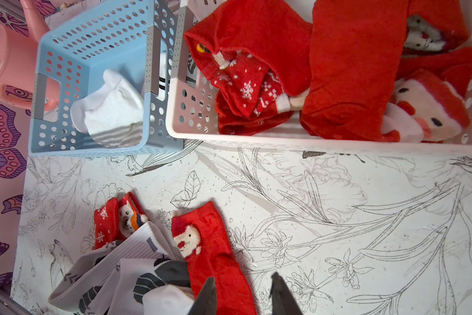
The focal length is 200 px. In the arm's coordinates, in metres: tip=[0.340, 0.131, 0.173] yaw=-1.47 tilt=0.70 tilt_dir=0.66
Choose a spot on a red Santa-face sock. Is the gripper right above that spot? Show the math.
Red Santa-face sock: at (198, 229)
Spot straight below the gripper: (299, 235)
Error right in the image ≈ -0.147 m
Error up in the image ≈ -0.002 m
Image right, in the arm's axes = (cos(yaw), sin(yaw)) = (cos(-1.47), sin(-1.47)) = (0.101, -0.995)
Image up, in the arm's axes = (-sin(yaw), cos(yaw)) = (0.995, 0.101)
Move = error right * image right + error up * image up = -0.147 * (0.101, -0.995) + (-0.002) * (0.995, 0.101) = (-0.017, 0.146) m
Target = tip + move = (0.340, 0.131) + (-0.017, 0.146) = (0.323, 0.277) m
Length of the move = sqrt((-0.017)^2 + 0.146^2) = 0.147 m
Lined up (within 0.02 m)? 0.147 >= 0.02, so no
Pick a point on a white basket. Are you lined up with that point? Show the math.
White basket: at (196, 116)
Spot straight below the gripper: (299, 235)
Error right in the image ≈ -0.118 m
Error up in the image ≈ 0.138 m
Image right, in the arm's axes = (cos(yaw), sin(yaw)) = (cos(-1.47), sin(-1.47)) = (0.101, -0.995)
Image up, in the arm's axes = (-sin(yaw), cos(yaw)) = (0.995, 0.101)
Move = error right * image right + error up * image up = -0.118 * (0.101, -0.995) + 0.138 * (0.995, 0.101) = (0.125, 0.131) m
Target = tip + move = (0.340, 0.131) + (0.125, 0.131) = (0.465, 0.262) m
Length of the move = sqrt(0.125^2 + 0.131^2) = 0.181 m
Lined up (within 0.02 m)? 0.181 >= 0.02, so no
